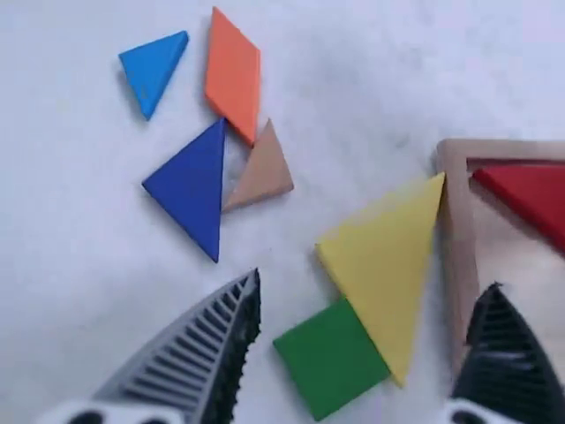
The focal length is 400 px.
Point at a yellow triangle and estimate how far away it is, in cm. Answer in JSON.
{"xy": [388, 256], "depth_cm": 17.7}
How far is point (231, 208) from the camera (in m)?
0.175
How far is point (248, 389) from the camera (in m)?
0.163
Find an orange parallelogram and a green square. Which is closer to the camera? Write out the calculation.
Orange parallelogram: at (234, 75), depth ~ 18.5 cm
Green square: at (332, 358), depth ~ 16.4 cm
Depths: 16.4 < 18.5
Closer to the camera: green square
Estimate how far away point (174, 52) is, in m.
0.187
